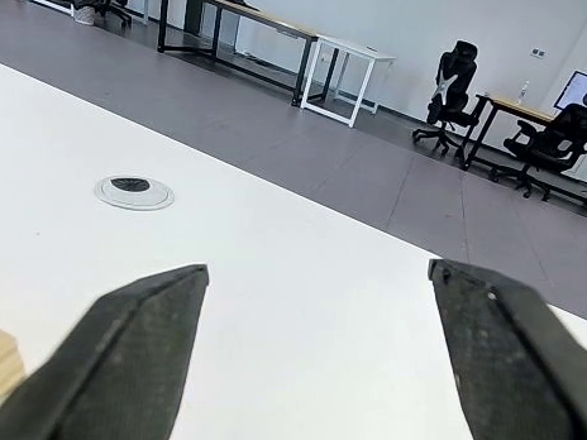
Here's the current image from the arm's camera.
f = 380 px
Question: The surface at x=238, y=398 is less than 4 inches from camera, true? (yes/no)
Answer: no

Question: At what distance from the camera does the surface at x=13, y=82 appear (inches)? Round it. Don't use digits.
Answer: twenty inches

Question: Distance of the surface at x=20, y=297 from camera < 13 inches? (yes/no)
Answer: yes

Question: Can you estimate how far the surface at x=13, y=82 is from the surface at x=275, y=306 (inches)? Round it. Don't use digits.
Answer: eighteen inches

